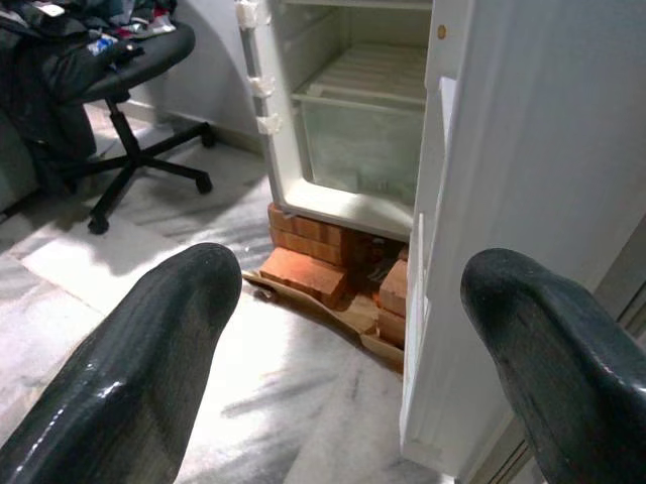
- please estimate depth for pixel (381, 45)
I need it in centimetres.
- approx. 89.6 cm
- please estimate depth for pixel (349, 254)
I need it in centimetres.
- approx. 98.1 cm
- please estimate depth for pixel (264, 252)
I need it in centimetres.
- approx. 112.6 cm
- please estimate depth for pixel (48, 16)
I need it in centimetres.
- approx. 91.4 cm
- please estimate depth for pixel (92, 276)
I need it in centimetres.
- approx. 111.8 cm
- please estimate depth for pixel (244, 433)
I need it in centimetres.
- approx. 80.0 cm
